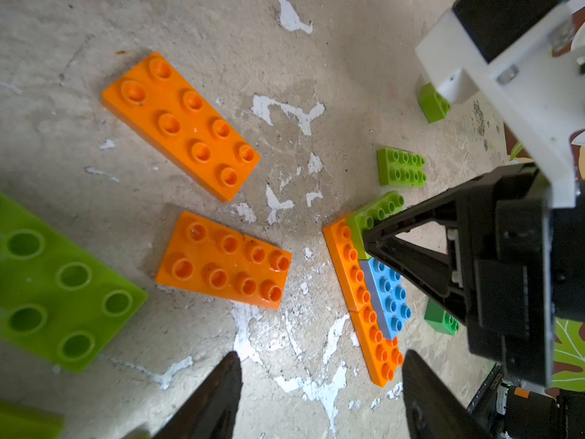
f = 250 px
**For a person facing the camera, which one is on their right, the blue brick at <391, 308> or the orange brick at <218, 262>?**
the orange brick

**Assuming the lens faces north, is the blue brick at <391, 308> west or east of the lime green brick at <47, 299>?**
east

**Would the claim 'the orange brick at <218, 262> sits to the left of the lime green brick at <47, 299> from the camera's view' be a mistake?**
yes

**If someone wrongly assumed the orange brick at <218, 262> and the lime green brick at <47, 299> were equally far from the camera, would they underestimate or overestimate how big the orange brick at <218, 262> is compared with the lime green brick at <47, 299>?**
underestimate

